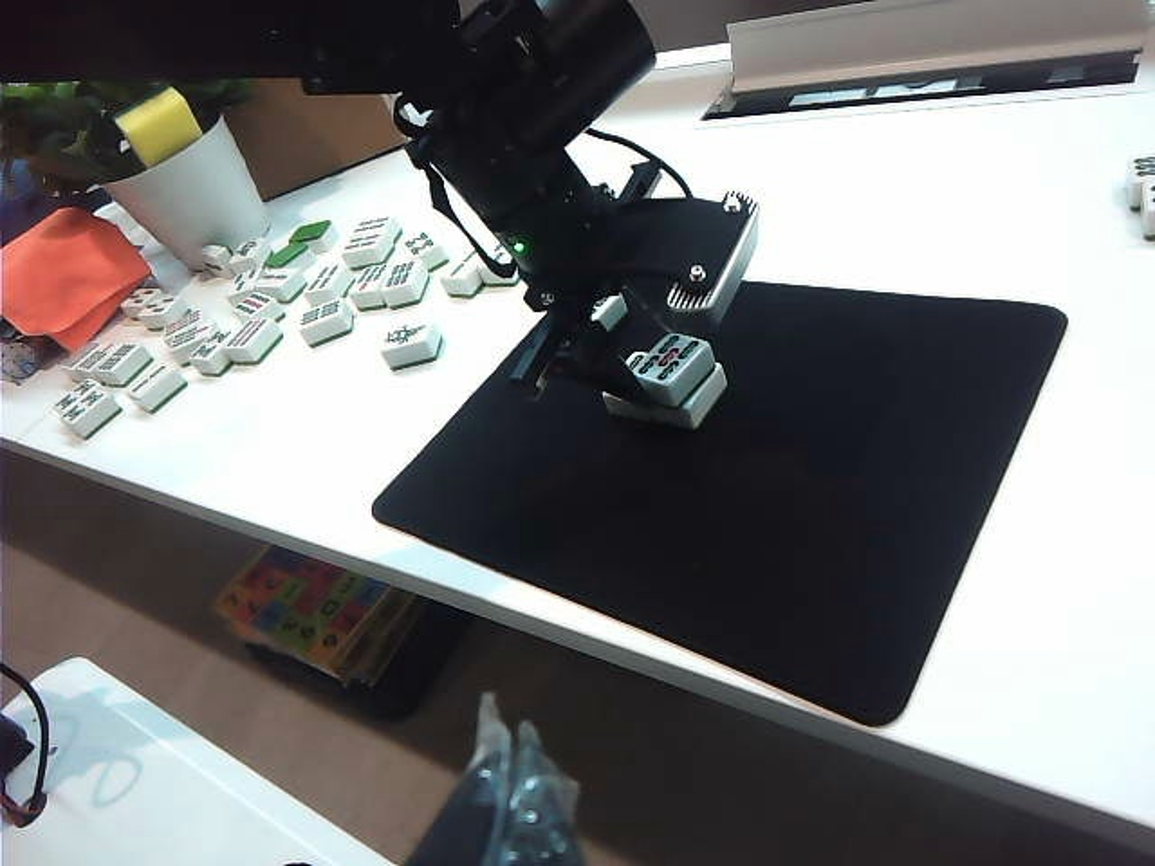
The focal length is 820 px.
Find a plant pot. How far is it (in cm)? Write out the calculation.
Location: (199, 199)
Endpoints: (149, 229), (248, 173)
Apparent span = √((248 - 149)² + (229 - 173)²) = 114 px
Actual span ≈ 13.1 cm
Depth = focal length × actual span / apparent span = 820 × 13.1 / 114 = 94.2 cm
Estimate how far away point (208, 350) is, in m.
0.798
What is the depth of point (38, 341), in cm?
97.5
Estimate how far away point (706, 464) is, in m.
0.487
